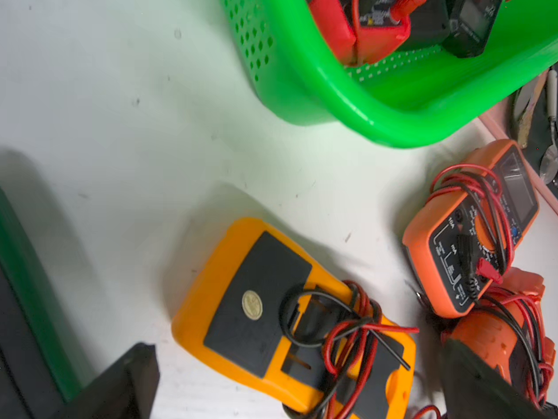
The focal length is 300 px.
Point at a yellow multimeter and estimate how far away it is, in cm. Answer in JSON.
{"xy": [258, 271], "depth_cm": 14.6}
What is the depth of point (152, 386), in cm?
9.2
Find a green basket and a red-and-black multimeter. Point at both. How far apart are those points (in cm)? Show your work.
Green basket: at (373, 103), depth ≈ 11.5 cm
Red-and-black multimeter: at (462, 237), depth ≈ 22.5 cm
Offset across the image ≈ 11.6 cm
Depth offset = 22.5 - 11.5 = 11.0 cm
Total distance = √(offset across the image² + depth offset²) = √(11.6² + 11.0²) = 16.0 cm
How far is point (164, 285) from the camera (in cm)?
15.6
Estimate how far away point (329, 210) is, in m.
0.22
